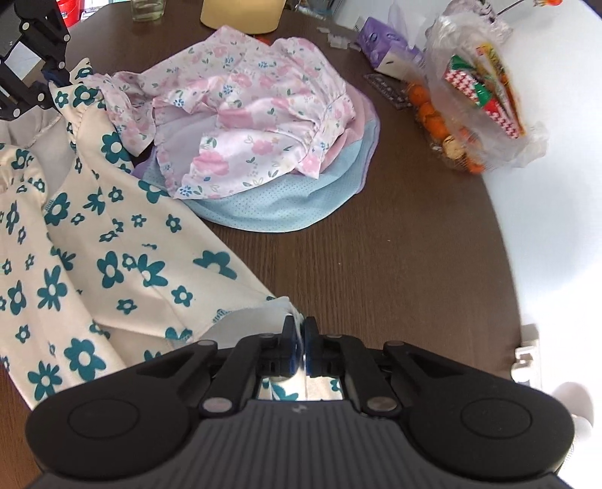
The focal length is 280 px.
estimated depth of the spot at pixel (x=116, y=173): 7.5 inches
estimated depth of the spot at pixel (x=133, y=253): 6.9 inches
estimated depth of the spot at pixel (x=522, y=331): 12.0 inches
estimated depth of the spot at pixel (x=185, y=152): 8.0 inches
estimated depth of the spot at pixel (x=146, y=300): 6.6 inches
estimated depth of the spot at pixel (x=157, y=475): 1.2 inches
